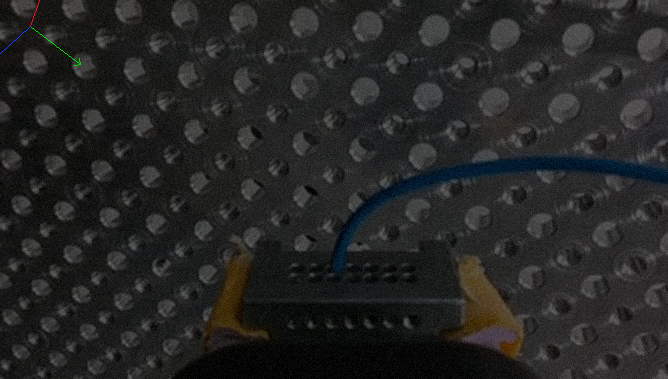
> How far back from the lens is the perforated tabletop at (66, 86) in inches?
8.6 in.
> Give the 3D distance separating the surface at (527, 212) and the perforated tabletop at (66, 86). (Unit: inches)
6.6 in.
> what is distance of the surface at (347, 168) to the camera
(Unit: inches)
8.0 in.
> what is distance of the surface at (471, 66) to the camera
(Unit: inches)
7.1 in.
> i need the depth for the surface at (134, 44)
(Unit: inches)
8.1 in.
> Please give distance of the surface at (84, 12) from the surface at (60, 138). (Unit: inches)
2.0 in.
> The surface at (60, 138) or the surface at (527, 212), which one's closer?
The surface at (527, 212).
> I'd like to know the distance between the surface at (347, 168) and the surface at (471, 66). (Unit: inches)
2.1 in.
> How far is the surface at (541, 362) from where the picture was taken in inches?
8.6 in.
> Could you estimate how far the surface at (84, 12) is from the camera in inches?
8.0 in.
